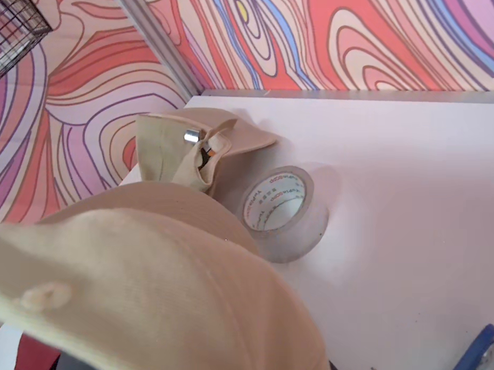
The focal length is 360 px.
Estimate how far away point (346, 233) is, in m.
0.391
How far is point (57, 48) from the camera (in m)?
0.665
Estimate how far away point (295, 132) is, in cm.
54.6
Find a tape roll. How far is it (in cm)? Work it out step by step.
Location: (277, 195)
Edges: (261, 176), (308, 251)
Span in pixels = √((308 − 261)² + (251 − 176)²) = 89 px
Real span ≈ 10.5 cm
Depth = focal length × real span / span in pixels = 360 × 10.5 / 89 = 42.5 cm
